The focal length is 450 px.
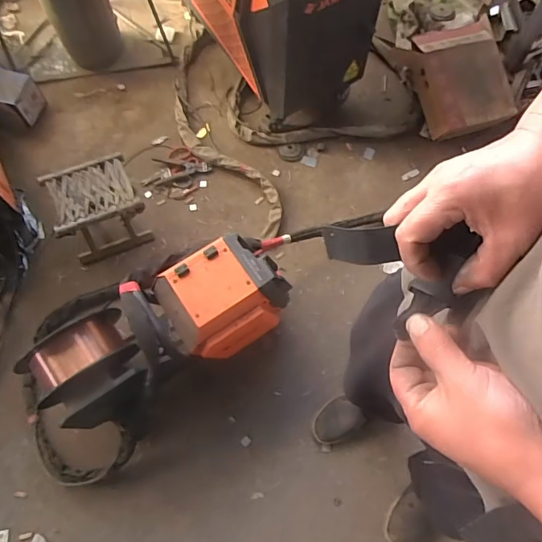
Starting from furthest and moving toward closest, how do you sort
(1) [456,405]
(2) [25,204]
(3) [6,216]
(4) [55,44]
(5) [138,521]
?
(4) [55,44] → (2) [25,204] → (3) [6,216] → (5) [138,521] → (1) [456,405]

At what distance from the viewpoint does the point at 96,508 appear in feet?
3.84

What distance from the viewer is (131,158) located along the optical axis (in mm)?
1566

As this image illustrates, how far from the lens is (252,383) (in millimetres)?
1270

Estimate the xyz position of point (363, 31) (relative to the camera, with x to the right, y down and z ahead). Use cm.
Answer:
(27.8, -71.5, 135.3)

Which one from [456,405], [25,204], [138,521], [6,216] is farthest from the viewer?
[25,204]

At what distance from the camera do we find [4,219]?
1.27m

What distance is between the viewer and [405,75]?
5.154 ft

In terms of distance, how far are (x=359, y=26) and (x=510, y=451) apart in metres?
1.34

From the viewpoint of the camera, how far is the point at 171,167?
150.2cm

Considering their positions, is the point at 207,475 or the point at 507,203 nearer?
the point at 507,203

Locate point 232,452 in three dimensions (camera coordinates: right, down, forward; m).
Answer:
(-0.104, 0.494, 1.229)

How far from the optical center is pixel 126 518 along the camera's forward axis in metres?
1.16

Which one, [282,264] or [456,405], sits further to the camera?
[282,264]

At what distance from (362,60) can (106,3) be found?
34.71 inches

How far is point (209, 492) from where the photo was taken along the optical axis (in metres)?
1.20

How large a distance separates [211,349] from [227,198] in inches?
23.76

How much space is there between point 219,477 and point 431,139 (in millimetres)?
1289

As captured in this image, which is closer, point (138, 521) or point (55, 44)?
point (138, 521)

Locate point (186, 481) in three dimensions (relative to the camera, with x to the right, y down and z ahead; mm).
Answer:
(-224, 561, 1203)

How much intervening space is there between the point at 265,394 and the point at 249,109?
3.167 feet

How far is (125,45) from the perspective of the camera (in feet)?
5.45

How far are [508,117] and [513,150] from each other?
144.3cm
